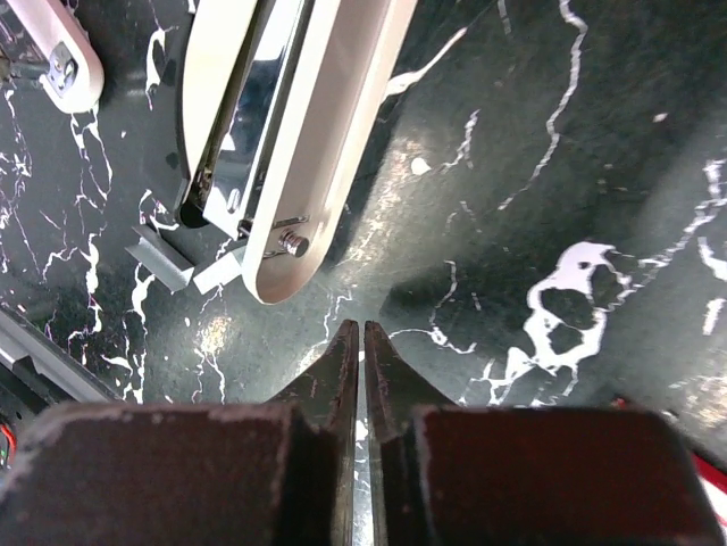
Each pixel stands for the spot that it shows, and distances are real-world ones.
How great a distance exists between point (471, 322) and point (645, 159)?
0.068 metres

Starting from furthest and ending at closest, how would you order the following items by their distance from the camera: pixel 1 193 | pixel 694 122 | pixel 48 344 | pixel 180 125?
pixel 48 344, pixel 1 193, pixel 180 125, pixel 694 122

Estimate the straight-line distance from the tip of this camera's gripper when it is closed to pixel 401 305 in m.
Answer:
0.018

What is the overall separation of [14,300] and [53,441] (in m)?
0.302

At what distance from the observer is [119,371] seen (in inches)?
9.58

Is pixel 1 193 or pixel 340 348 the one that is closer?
pixel 340 348

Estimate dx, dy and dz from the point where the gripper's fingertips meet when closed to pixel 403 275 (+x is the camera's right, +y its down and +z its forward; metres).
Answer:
(0.014, -0.020, 0.004)

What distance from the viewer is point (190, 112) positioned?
0.136 meters

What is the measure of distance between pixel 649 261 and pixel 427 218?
0.209 ft

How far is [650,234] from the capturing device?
0.389 feet

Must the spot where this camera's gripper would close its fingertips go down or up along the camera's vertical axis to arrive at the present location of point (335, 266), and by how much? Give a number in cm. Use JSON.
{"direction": "up", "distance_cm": 2.3}

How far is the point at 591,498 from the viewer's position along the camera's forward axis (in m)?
0.030

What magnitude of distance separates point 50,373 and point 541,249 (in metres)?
0.313

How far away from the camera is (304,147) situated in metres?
0.119

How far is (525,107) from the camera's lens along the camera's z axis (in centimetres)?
12.2

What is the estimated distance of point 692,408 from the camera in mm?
128

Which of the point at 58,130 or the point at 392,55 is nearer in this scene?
the point at 392,55

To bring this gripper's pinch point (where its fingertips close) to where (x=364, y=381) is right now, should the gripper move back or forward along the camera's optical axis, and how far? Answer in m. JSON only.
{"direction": "back", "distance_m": 0.055}

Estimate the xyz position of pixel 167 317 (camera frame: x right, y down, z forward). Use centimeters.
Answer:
(-9.6, 1.9, 21.2)

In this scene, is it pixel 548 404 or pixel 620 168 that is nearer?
pixel 620 168

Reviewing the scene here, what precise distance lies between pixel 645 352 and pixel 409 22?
0.117 m

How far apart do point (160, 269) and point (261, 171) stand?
0.291 feet

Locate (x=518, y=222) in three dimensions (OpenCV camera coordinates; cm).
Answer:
(4.5, -1.6, 13.2)

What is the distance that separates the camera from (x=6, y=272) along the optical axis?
0.260m

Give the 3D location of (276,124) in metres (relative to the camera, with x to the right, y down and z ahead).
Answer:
(-0.027, -0.045, 0.130)

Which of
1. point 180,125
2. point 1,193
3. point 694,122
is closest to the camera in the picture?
point 694,122

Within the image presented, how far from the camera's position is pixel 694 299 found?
0.119 meters
